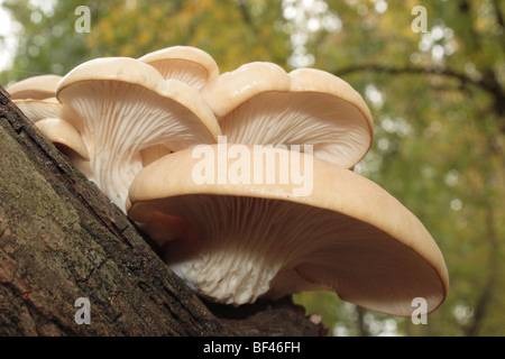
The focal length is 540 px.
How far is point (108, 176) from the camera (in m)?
0.198
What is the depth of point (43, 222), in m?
0.153
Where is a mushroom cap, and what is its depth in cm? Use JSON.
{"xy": [288, 235], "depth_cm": 19.1}
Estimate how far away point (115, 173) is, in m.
0.200
